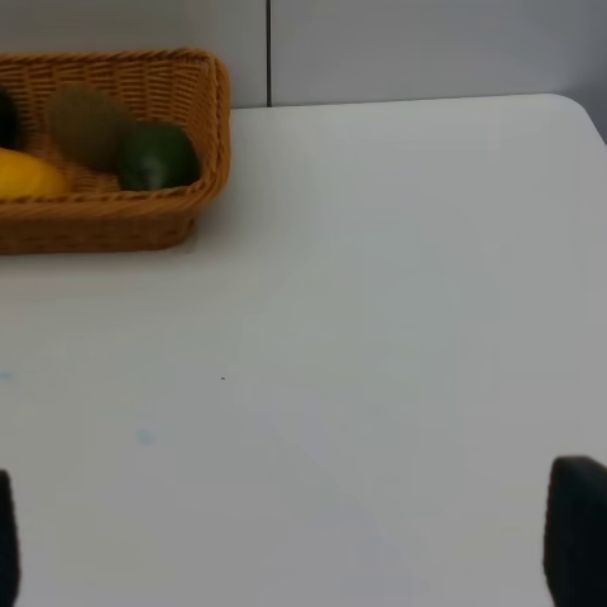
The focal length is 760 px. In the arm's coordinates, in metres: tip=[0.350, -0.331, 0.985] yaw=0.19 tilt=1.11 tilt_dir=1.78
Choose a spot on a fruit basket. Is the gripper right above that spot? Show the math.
Fruit basket: pixel (44, 215)
Where the gripper would land: below the image
Offset right in the image ≈ -0.137 m
Offset up in the image ≈ 0.286 m
Image right, in the arm's axes = (cos(yaw), sin(yaw)) = (cos(0.19), sin(0.19)) = (0.982, 0.189)
Image up, in the arm's axes = (-sin(yaw), cos(yaw)) = (-0.189, 0.982)
Move = offset right * image right + offset up * image up = -0.137 * (0.982, 0.189) + 0.286 * (-0.189, 0.982) = (-0.189, 0.255) m
Goal = tip + move = (0.350, -0.331) + (-0.189, 0.255) = (0.161, -0.076) m
Distance to move = sqrt((-0.189)^2 + 0.255^2) = 0.317 m
Lined up (within 0.02 m)? 0.317 >= 0.02, so no
